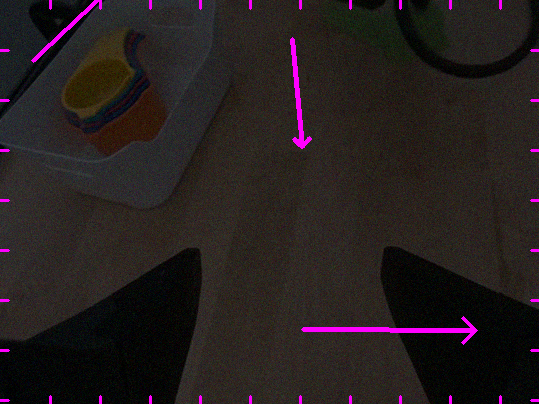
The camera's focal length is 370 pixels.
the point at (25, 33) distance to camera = 89.6 in
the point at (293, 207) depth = 11.5 in
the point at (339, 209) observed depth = 11.2 in
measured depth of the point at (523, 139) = 11.2 in
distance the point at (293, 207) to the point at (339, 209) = 1.4 in
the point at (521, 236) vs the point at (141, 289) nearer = the point at (141, 289)
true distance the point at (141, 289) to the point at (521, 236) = 10.2 in
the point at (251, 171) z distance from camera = 12.6 in
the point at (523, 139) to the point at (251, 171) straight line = 8.5 in
